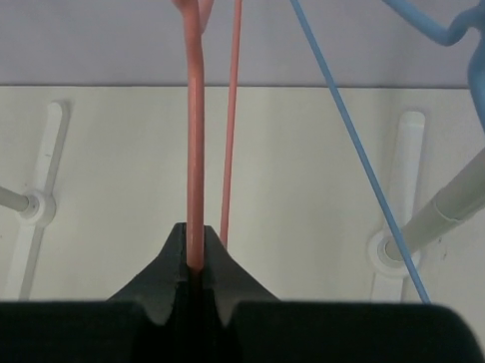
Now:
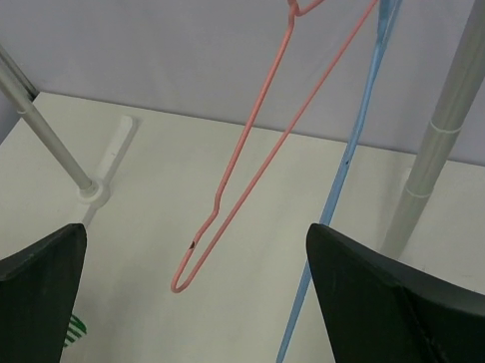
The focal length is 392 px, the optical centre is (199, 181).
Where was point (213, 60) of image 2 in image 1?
[135, 19]
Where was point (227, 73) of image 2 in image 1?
[157, 32]
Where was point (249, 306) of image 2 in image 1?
hidden
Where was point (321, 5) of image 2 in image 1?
out of view
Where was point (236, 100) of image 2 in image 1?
[178, 61]
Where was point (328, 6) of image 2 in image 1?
out of view
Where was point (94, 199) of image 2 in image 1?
[38, 218]
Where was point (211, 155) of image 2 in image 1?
[163, 133]
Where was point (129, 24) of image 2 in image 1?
out of view
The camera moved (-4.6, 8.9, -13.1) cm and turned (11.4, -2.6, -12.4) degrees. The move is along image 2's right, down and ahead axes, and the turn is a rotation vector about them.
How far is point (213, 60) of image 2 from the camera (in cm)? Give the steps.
In image 1: (135, 19)
Lens distortion: small
Corrected for the turn = (135, 19) rotated by (-11.4, 2.6, 12.4) degrees = (182, 97)
Shift in y = 97 − 60 = 37 px
Pixels from centre = 97 − 181 = -84 px
Depth = (focal length × move down − pixels from centre × move ahead) ÷ shift = (392 × 8.9 − (-84) × (-13.1)) ÷ 37 = (3488.8 − 1100.4) ÷ 37 = 2388.4 ÷ 37 = 64.6 cm
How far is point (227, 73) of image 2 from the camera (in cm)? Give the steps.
In image 1: (157, 32)
Lens distortion: small
Corrected for the turn = (157, 32) rotated by (-11.4, 2.6, 12.4) degrees = (200, 112)
Shift in y = 112 − 73 = 39 px
Pixels from centre = 112 − 181 = -69 px
Depth = (focal length × move down − pixels from centre × move ahead) ÷ shift = (392 × 8.9 − (-69) × (-13.1)) ÷ 39 = (3488.8 − 903.9) ÷ 39 = 2584.9 ÷ 39 = 66.3 cm
